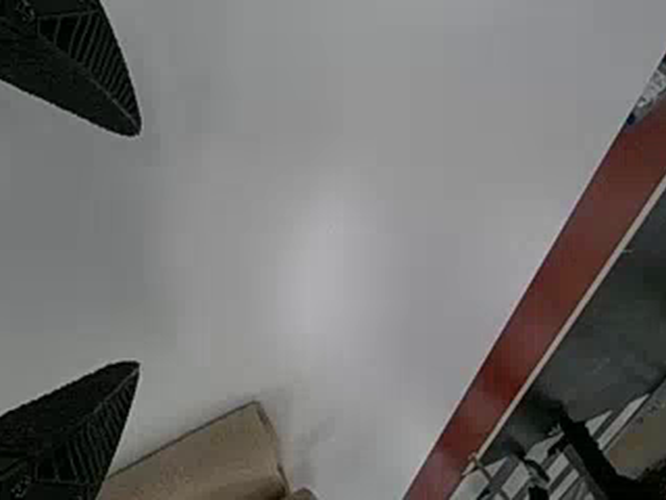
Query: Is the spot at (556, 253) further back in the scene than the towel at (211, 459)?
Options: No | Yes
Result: Yes
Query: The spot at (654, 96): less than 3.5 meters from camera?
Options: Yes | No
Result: Yes
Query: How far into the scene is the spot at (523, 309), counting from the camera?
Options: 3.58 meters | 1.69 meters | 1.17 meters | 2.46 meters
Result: 2.46 meters
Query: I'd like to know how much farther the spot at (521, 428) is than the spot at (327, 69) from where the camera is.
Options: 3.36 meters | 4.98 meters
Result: 3.36 meters
